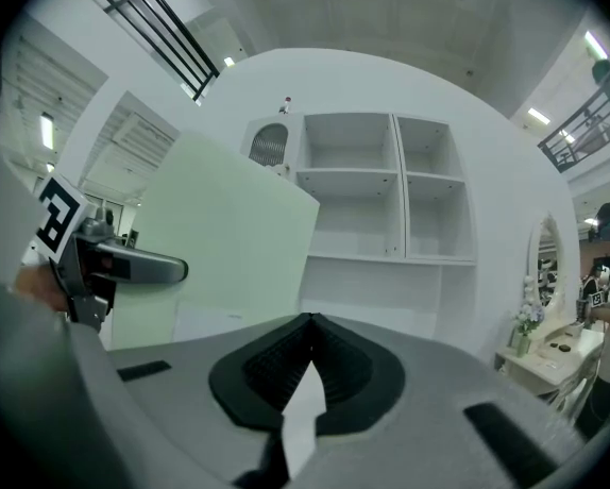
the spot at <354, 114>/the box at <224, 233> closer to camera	the box at <224, 233>
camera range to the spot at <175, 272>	13.7 cm
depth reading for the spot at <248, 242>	19.3 cm
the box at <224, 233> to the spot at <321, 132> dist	79.8 cm
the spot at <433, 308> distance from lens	63.9 cm
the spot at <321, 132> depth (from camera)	71.4 cm
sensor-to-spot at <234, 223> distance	18.4 cm
